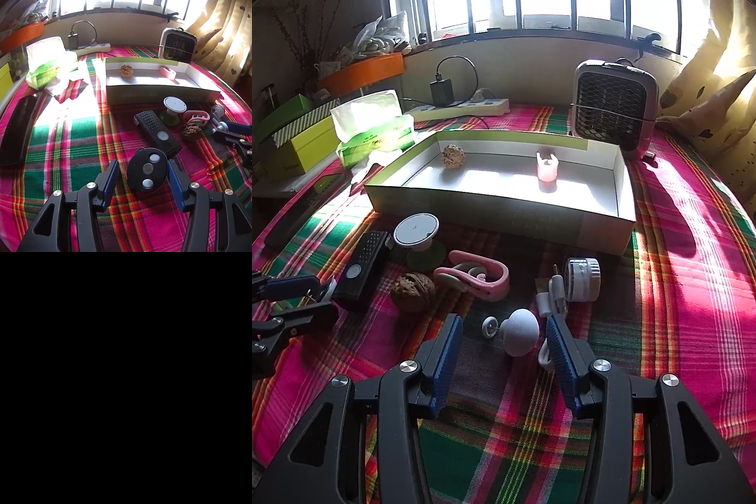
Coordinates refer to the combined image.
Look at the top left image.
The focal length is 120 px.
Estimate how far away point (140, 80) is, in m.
0.244
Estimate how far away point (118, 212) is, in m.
0.095
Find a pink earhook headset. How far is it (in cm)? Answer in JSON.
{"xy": [198, 116], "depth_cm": 18.1}
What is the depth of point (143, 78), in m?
0.250
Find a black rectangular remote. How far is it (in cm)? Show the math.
Location: (156, 131)
Edge pixels: (140, 112), (175, 155)
Size in pixels = sqrt((175 - 140)**2 + (155 - 112)**2) = 55 px
True size ~ 6.7 cm
Distance = focal length * true size / size in pixels = 120 * 6.7 / 55 = 14.6 cm
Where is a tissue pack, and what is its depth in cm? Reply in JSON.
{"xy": [49, 66], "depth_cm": 19.8}
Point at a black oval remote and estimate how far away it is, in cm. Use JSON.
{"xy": [146, 170], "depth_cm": 10.6}
